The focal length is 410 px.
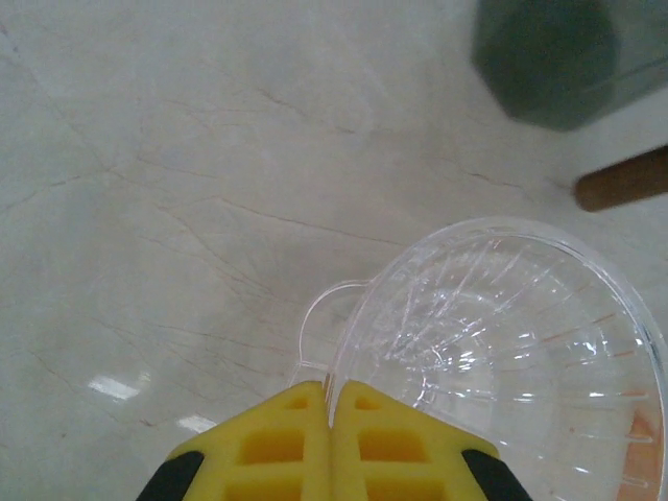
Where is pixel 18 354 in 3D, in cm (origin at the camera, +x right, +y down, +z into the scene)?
(-13.0, 4.3, 17.0)

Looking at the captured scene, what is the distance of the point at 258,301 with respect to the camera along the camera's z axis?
0.187 metres

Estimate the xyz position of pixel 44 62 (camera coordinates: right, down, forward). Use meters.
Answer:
(-0.122, -0.082, 0.174)

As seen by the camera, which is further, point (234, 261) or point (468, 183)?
point (468, 183)

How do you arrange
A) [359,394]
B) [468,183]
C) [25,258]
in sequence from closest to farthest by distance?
1. [359,394]
2. [25,258]
3. [468,183]

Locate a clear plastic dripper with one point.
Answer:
[501,334]

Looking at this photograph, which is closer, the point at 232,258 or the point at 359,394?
the point at 359,394

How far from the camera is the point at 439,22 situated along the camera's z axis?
0.677 ft

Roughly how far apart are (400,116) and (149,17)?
0.124m

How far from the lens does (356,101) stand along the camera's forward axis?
0.198m

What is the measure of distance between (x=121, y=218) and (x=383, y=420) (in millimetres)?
152

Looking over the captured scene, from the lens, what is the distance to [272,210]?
0.622ft

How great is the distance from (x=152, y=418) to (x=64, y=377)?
41 millimetres

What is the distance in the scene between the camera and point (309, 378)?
19.0 cm

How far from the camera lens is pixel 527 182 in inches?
8.36

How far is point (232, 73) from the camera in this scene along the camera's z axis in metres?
0.188

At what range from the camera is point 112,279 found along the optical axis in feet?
0.580

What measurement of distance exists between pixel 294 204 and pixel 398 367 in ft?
0.282
